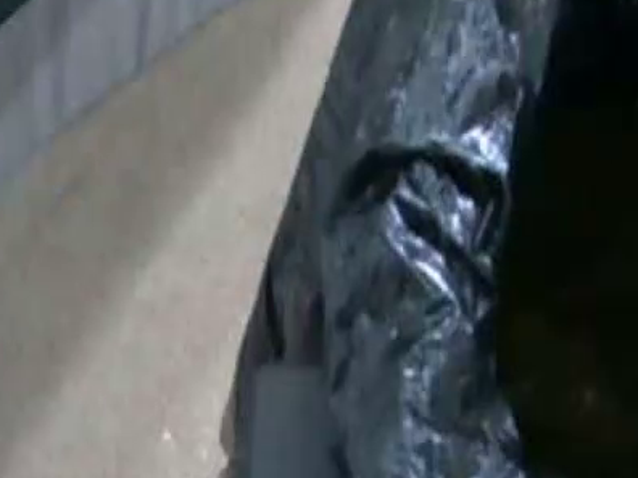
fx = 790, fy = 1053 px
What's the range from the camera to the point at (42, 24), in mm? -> 633 mm
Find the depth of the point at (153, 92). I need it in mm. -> 768 mm
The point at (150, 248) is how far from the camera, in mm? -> 660 mm
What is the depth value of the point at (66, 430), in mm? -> 558 mm
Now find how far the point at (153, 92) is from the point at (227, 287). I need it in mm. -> 198 mm
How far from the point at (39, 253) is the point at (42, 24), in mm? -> 137 mm
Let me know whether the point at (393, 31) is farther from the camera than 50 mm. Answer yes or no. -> Yes
